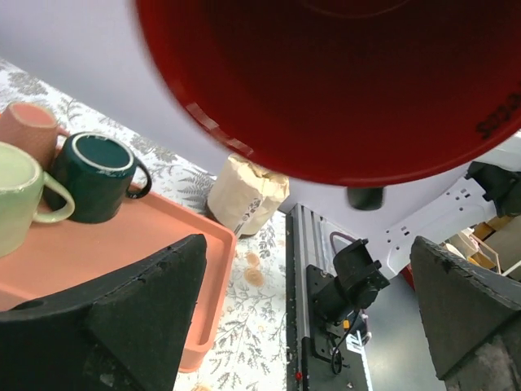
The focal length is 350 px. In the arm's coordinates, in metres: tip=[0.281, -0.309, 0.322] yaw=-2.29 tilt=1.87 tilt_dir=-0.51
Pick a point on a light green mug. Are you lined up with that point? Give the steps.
Light green mug: pixel (5, 177)
Where the gripper would land if lowered vertically: (305, 243)
Gap right in the picture ≈ -0.200 m
Gap up in the picture ≈ 0.165 m
Picture right, in the arm's axes = (cos(yaw), sin(yaw)) = (cos(-2.29), sin(-2.29)) = (-0.659, -0.752)
Picture up, in the arm's axes = (-sin(yaw), cos(yaw)) = (0.752, -0.659)
Move = gap right * picture right + gap up * picture up = -0.200 * (-0.659, -0.752) + 0.165 * (0.752, -0.659) = (0.256, 0.042) m
Target = tip + move = (0.281, -0.309) + (0.256, 0.042) = (0.537, -0.267) m
Distance to move = sqrt(0.256^2 + 0.042^2) = 0.259 m
Lined up (within 0.02 m)? 0.259 >= 0.02, so no
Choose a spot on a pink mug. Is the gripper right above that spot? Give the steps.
Pink mug: pixel (27, 128)
Where the gripper would land if lowered vertically: (305, 243)
Gap right in the picture ≈ -0.238 m
Gap up in the picture ≈ 0.250 m
Picture right, in the arm's axes = (cos(yaw), sin(yaw)) = (cos(-2.29), sin(-2.29)) = (-0.659, -0.752)
Picture up, in the arm's axes = (-sin(yaw), cos(yaw)) = (0.752, -0.659)
Move = gap right * picture right + gap up * picture up = -0.238 * (-0.659, -0.752) + 0.250 * (0.752, -0.659) = (0.345, 0.014) m
Target = tip + move = (0.281, -0.309) + (0.345, 0.014) = (0.626, -0.295) m
Distance to move = sqrt(0.345^2 + 0.014^2) = 0.345 m
Lined up (within 0.02 m)? 0.345 >= 0.02, so no
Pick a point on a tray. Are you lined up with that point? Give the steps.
Tray: pixel (70, 252)
Where the gripper would land if lowered vertically: (305, 243)
Gap right in the picture ≈ -0.135 m
Gap up in the picture ≈ 0.202 m, ignoring height (the point only appears below the landing spot because of the viewpoint)
Picture right, in the arm's axes = (cos(yaw), sin(yaw)) = (cos(-2.29), sin(-2.29)) = (-0.659, -0.752)
Picture up, in the arm's axes = (-sin(yaw), cos(yaw)) = (0.752, -0.659)
Move = gap right * picture right + gap up * picture up = -0.135 * (-0.659, -0.752) + 0.202 * (0.752, -0.659) = (0.241, -0.032) m
Target = tip + move = (0.281, -0.309) + (0.241, -0.032) = (0.522, -0.341) m
Distance to move = sqrt(0.241^2 + (-0.032)^2) = 0.243 m
Lined up (within 0.02 m)? 0.243 >= 0.02, so no
